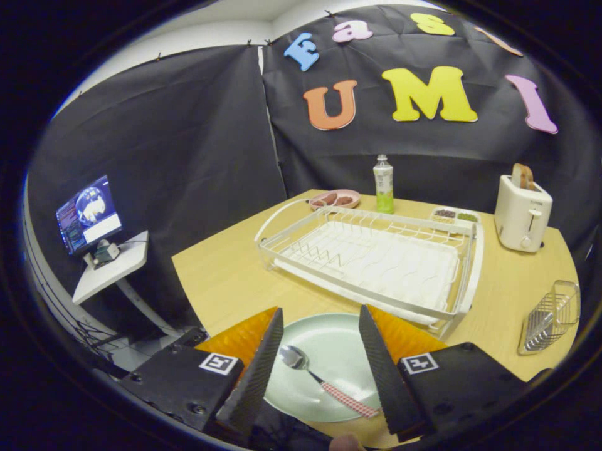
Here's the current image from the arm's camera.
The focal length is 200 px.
From where the picture was taken, the point at [261, 348] is about 84mm away.
The distance of the point at [325, 344] from the point at [289, 186] is about 1112mm.
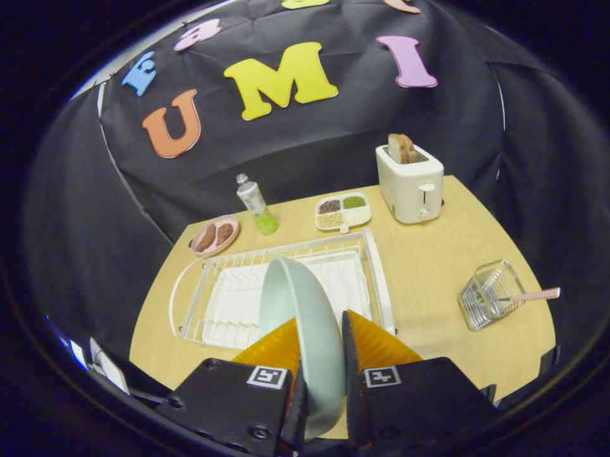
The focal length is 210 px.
From where the picture was taken, the point at [340, 120] is about 610mm away.
The distance of the point at [347, 218] from the point at [438, 107] is about 621mm.
